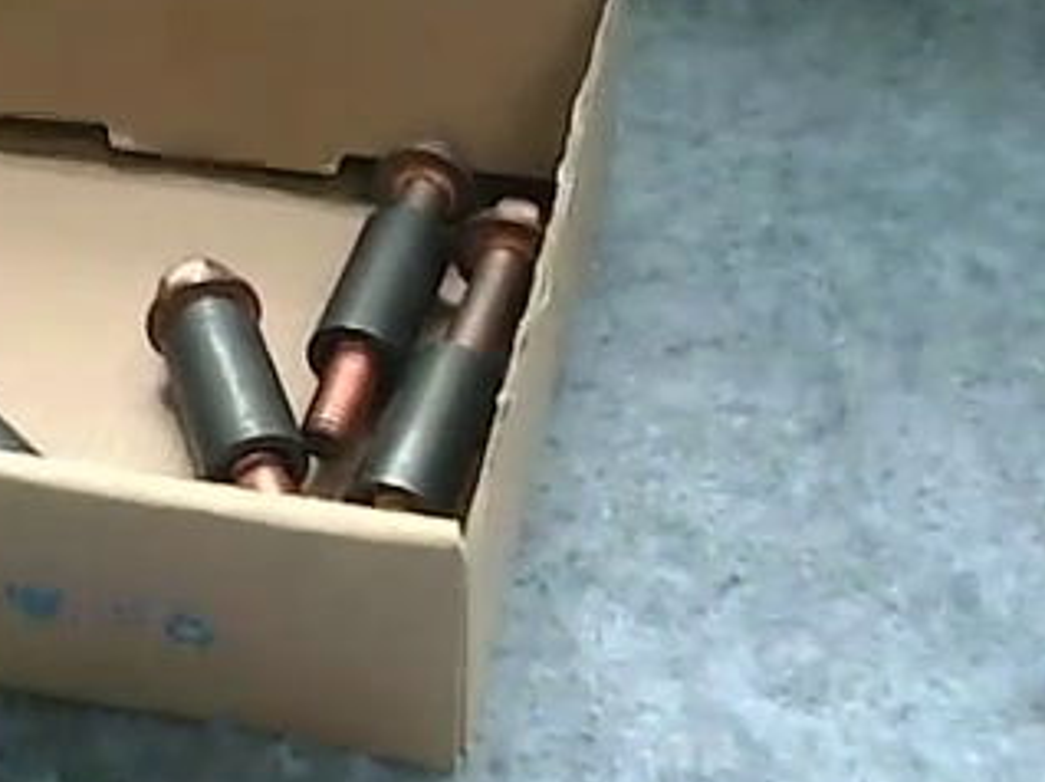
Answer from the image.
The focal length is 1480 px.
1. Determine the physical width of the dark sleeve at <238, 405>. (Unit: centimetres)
1.8 centimetres
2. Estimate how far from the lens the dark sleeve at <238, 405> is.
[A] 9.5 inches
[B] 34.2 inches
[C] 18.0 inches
A
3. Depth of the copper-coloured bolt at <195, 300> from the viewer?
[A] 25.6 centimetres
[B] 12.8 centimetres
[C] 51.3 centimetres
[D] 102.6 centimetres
A
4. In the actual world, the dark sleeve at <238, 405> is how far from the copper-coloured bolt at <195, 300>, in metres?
0.027 metres
